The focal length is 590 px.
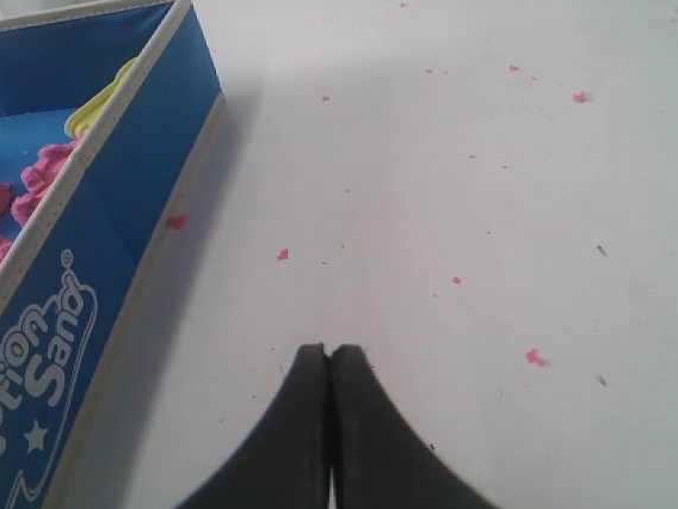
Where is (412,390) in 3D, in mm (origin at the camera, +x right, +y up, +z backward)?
(32, -59, -262)

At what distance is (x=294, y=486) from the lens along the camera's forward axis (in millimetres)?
71

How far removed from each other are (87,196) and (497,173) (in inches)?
9.07

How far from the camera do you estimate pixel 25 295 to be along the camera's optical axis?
0.241m

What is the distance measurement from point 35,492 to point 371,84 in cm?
34.5

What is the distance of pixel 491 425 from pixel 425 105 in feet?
0.813

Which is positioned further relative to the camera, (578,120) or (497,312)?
(578,120)

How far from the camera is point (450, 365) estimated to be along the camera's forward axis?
26.8 centimetres

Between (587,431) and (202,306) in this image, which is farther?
(202,306)

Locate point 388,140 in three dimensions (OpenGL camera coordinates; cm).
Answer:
(3.4, 7.8, -39.8)

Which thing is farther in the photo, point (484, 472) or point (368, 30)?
point (368, 30)

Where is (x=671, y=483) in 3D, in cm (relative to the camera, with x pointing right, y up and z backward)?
(11.9, -8.2, -22.0)

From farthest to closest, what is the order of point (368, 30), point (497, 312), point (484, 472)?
point (368, 30), point (497, 312), point (484, 472)

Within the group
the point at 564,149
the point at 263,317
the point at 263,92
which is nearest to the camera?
the point at 263,317

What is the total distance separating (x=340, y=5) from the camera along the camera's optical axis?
22.16 inches

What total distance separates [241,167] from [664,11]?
1.146ft

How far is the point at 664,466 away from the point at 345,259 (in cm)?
17.0

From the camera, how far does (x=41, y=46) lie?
448 mm

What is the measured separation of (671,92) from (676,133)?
0.045m

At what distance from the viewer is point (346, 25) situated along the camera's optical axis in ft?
1.739

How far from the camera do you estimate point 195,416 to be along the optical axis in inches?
10.63

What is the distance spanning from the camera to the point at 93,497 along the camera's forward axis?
25.1cm

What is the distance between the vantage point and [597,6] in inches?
18.96
